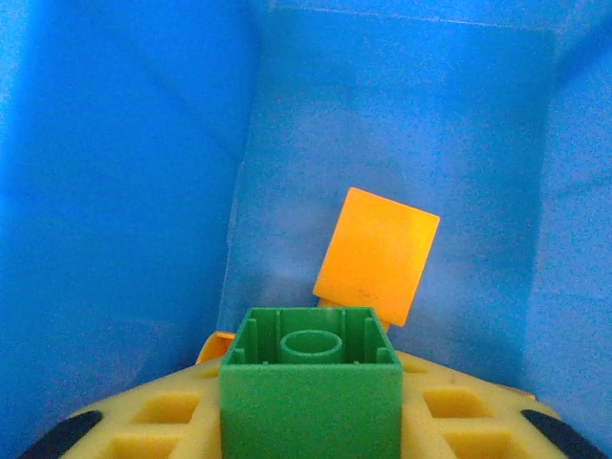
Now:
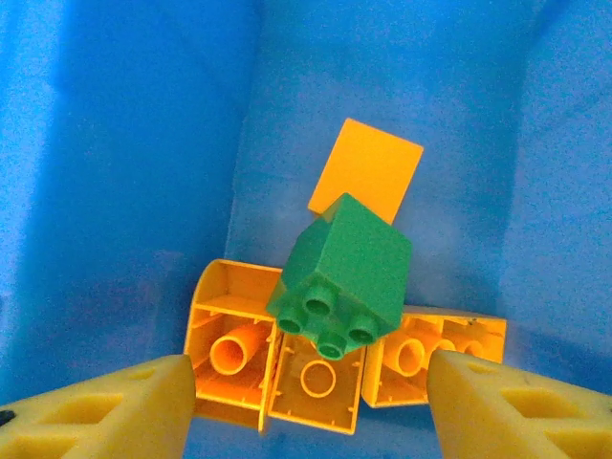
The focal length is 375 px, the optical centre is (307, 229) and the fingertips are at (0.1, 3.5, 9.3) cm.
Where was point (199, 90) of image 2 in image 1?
[189, 148]
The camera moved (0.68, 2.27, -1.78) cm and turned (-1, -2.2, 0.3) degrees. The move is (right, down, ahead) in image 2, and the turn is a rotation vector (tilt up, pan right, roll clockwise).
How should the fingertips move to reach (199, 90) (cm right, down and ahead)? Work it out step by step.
In image 1: (189, 148)
Lens distortion: small
With the camera's turn undone = (189, 148) rotated by (1, 2.2, -0.3) degrees = (204, 143)
Parallax in y = 143 - 90 = 53 px
Pixels from centre = 143 - 229 = -86 px
Depth = (focal length * move down - pixels from centre * move ahead) / parallax = (375 * 2.27 - (-86) * (-1.78)) / 53 = (851.25 - 153.08) / 53 = 698.17 / 53 = 13.2 cm
Right of the camera = (x - centre x) * depth / focal length = (199 - 307) * 13.2 / 375 = -3.8 cm
Down from the camera = (y - centre y) * depth / focal length = (90 - 229) * 13.2 / 375 = -4.9 cm
From the fingertips = (right, down, depth) - fingertips = (-3.8, -4.9, 13.2) - (0.1, 3.5, 9.3) = (-3.9, -8.4, 3.9) cm
Is that point where the fingertips would close? no
